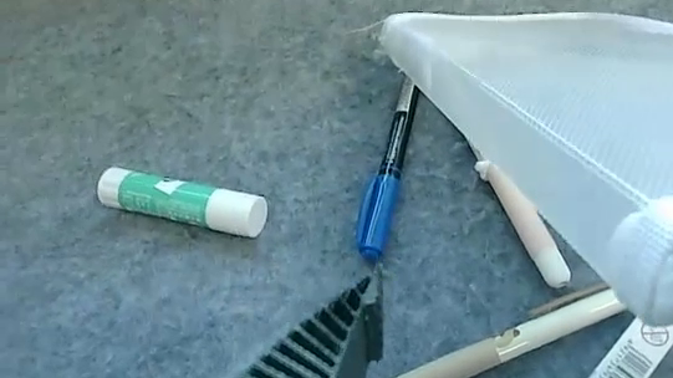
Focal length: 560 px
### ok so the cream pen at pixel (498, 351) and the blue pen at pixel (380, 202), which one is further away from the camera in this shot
the blue pen

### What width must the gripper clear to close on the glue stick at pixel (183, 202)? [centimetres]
2.0 cm

